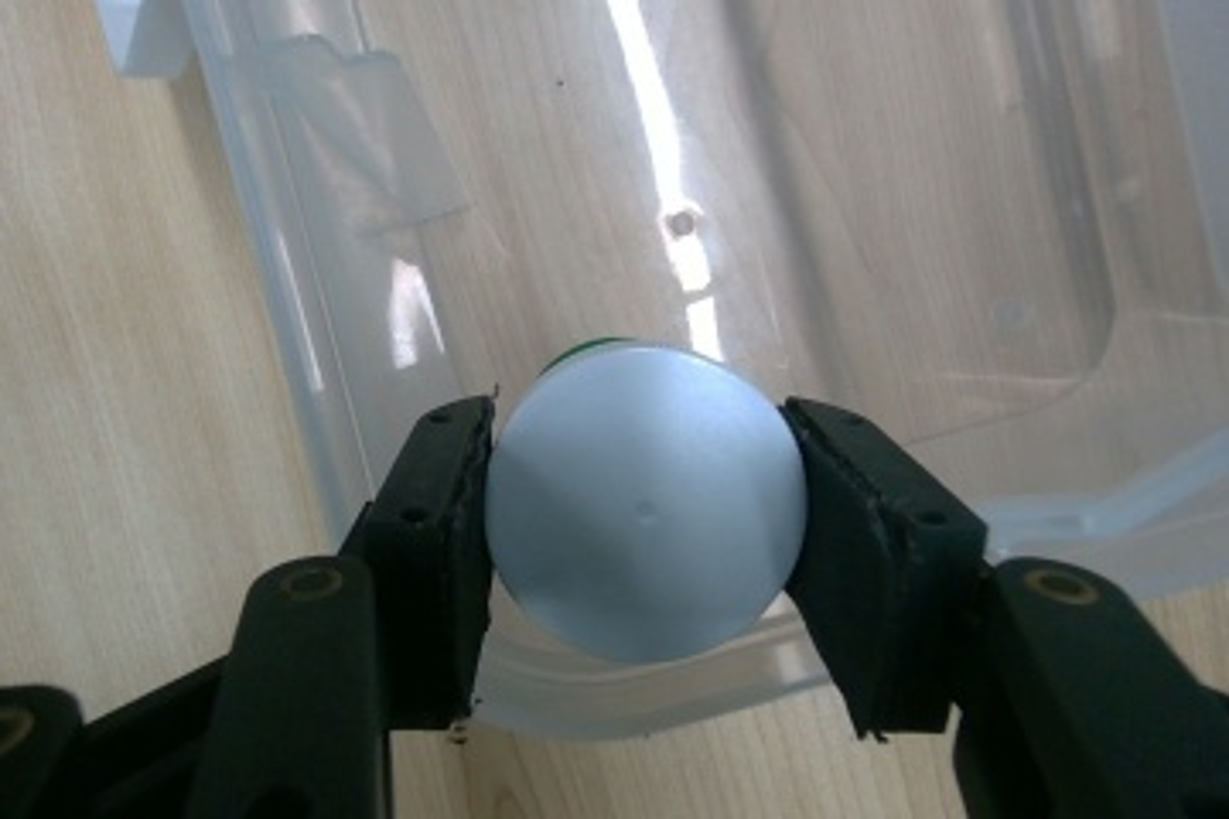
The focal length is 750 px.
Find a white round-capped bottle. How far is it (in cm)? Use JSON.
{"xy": [636, 520], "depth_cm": 8.7}
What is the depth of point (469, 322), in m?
0.198
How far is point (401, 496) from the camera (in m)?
0.078
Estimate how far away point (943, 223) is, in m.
0.197
